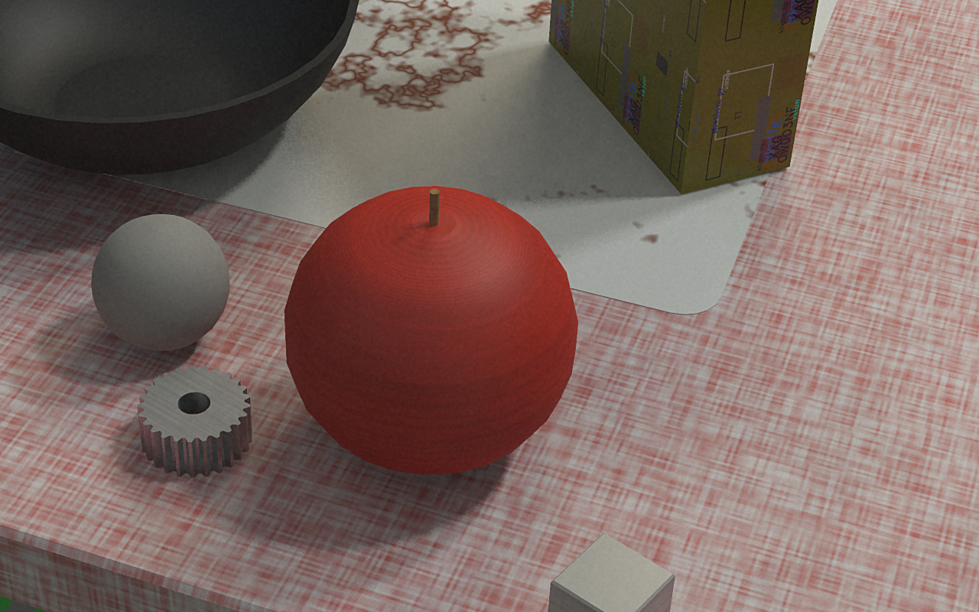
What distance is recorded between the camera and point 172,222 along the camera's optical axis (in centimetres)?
54.4

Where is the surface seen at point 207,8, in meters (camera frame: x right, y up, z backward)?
(-0.101, 0.107, -0.682)

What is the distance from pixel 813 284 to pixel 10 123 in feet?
0.828

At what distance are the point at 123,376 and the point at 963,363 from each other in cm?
24.9

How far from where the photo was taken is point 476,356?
479 mm

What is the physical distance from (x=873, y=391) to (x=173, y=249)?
0.208 m

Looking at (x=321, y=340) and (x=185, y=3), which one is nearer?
(x=321, y=340)

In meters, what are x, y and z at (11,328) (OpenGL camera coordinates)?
(-0.142, -0.007, -0.565)

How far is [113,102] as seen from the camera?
25.59 inches

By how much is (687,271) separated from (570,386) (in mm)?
67

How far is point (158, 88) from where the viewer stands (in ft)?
2.158

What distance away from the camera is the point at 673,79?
2.012 feet

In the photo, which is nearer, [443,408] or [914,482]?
[443,408]

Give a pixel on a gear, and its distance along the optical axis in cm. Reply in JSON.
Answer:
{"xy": [195, 421], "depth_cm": 51.8}

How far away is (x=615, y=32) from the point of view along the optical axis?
2.113ft

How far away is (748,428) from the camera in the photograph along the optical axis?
0.545m

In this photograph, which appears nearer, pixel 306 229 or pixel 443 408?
pixel 443 408

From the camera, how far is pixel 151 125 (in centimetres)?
57.0
